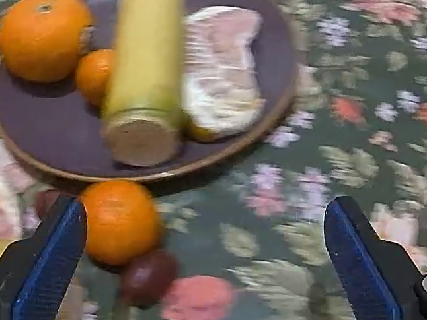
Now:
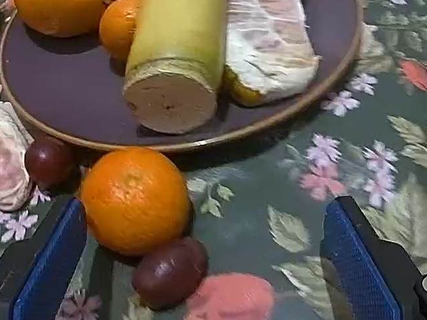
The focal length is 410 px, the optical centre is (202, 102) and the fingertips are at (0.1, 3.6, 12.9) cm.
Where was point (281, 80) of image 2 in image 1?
[230, 121]
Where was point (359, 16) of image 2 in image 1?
[300, 59]
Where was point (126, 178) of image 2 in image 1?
[109, 203]
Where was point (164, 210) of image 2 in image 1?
[140, 228]
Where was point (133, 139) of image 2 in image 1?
[112, 172]
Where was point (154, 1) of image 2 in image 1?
[126, 59]
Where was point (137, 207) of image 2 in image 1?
[118, 226]
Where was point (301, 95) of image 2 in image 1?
[247, 132]
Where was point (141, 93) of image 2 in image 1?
[118, 136]
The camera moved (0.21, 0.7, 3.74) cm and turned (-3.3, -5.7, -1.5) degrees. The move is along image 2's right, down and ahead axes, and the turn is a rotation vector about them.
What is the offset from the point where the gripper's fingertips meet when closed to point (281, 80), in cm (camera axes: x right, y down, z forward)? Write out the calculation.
Match in image 1: (230, 121)
Lens distortion: small
Without the rotation = (230, 121) rotated by (3.3, 5.7, 1.5) degrees = (271, 99)
Disparity in y = 99 − 80 = 19 px
Pixels from centre = 99 − 102 = -3 px
Depth = (focal length × move down − pixels from centre × move ahead) ÷ disparity = (410 × 0.7 − (-3) × 3.74) ÷ 19 = (287 − (-11.22)) ÷ 19 = 298.22 ÷ 19 = 15.7 cm
Right of the camera = (x − centre x) × depth ÷ focal length = (281 − 202) × 15.7 ÷ 410 = 3.0 cm
Down from the camera = (y − centre y) × depth ÷ focal length = (80 − 102) × 15.7 ÷ 410 = -0.8 cm
Offset = (right, down, depth) − fingertips = (3.0, -0.8, 15.7) − (0.1, 3.6, 12.9) = (2.9, -4.4, 2.8) cm
If I closed now, would that point be between the fingertips? no
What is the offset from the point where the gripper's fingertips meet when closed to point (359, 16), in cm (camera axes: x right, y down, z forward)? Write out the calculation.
Match in image 1: (300, 59)
Lens distortion: too large to triangulate
Depth ≈ 18.3 cm
Right of the camera ≈ 7.5 cm
Down from the camera ≈ -4.1 cm
Offset = (right, down, depth) − fingertips = (7.5, -4.1, 18.3) − (0.1, 3.6, 12.9) = (7.4, -7.7, 5.4) cm
If I closed now, would that point be between the fingertips? no
